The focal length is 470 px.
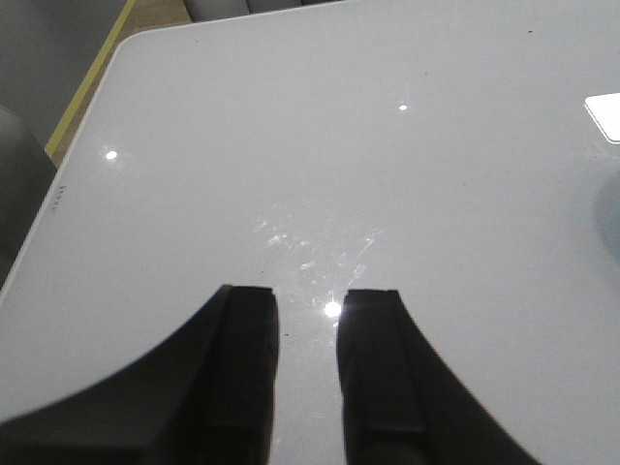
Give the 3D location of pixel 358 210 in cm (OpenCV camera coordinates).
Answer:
(4.9, 0.0, 47.9)

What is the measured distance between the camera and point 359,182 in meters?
0.505

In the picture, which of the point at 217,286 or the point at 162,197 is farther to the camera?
the point at 162,197

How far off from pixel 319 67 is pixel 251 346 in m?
0.618

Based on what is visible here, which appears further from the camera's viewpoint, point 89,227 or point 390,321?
point 89,227

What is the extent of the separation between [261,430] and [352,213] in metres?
0.407

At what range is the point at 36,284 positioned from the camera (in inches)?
18.80

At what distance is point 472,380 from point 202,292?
24.1 cm

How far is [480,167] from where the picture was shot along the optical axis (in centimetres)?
49.4

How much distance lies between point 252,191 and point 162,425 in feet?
1.515

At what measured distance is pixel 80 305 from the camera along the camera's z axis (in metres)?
0.452

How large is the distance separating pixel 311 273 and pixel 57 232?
0.292 m

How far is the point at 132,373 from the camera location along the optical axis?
77 millimetres

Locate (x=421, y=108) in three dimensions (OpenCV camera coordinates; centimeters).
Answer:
(13.3, -12.2, 57.2)

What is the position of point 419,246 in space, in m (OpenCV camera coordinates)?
(0.101, 0.033, 0.438)

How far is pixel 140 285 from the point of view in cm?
45.7

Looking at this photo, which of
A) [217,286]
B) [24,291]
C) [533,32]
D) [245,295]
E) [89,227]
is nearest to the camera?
[245,295]

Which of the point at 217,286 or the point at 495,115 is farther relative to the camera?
the point at 495,115

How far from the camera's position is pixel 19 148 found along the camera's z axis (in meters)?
0.696

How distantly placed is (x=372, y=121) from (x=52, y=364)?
0.413 m

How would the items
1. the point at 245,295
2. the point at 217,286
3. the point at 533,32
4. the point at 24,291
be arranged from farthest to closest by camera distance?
1. the point at 533,32
2. the point at 24,291
3. the point at 217,286
4. the point at 245,295

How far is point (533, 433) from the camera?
324mm

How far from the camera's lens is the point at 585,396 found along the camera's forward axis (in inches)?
13.15
